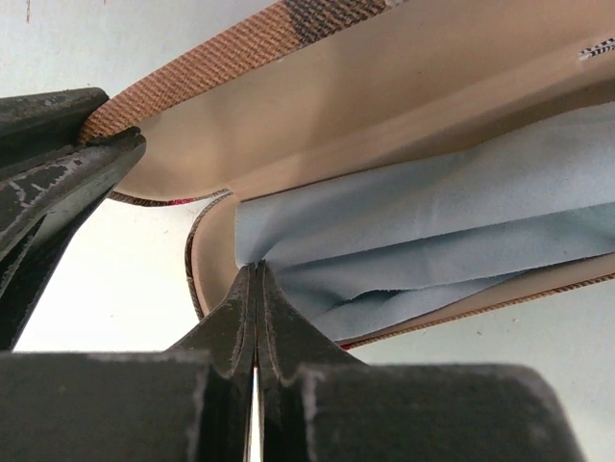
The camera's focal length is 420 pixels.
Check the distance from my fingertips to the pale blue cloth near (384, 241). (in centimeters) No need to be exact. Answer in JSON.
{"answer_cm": 5}
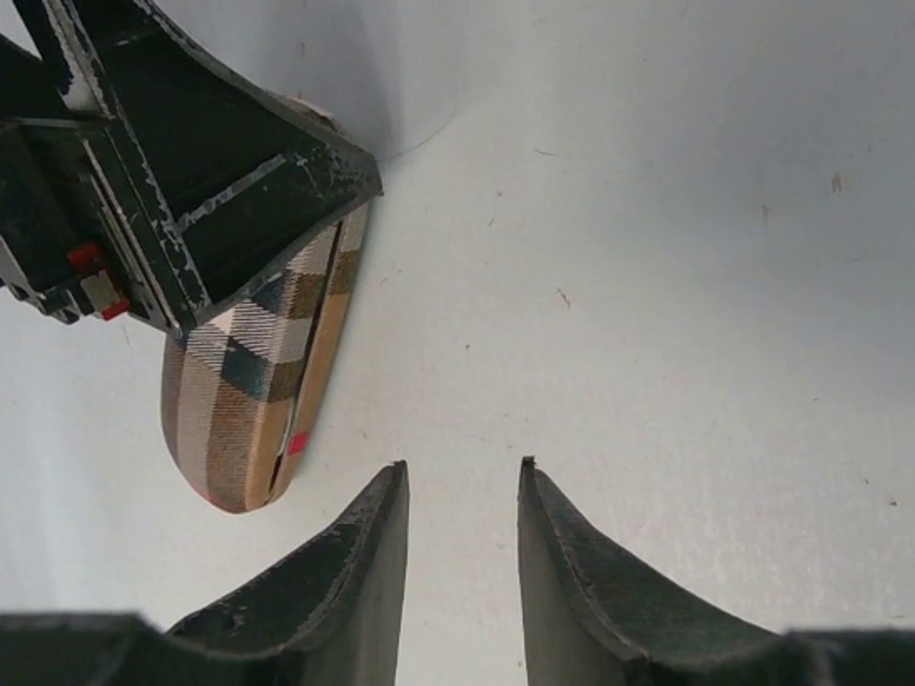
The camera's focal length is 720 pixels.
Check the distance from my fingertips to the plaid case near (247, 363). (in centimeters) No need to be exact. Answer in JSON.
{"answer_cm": 12}
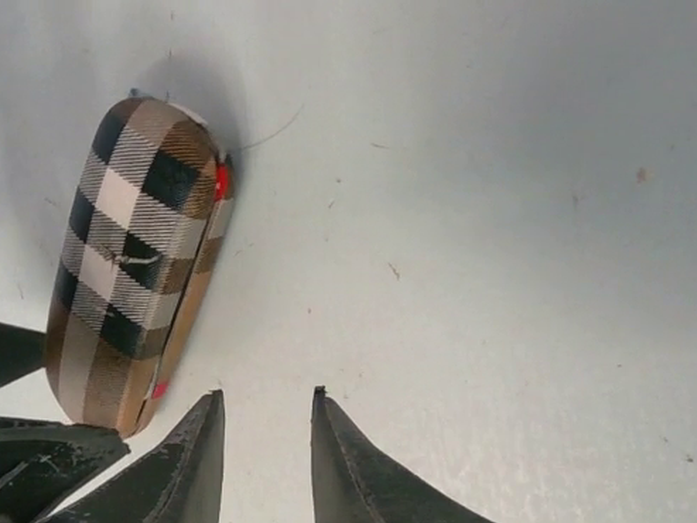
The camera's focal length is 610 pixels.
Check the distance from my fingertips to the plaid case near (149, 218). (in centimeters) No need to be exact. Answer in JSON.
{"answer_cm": 10}
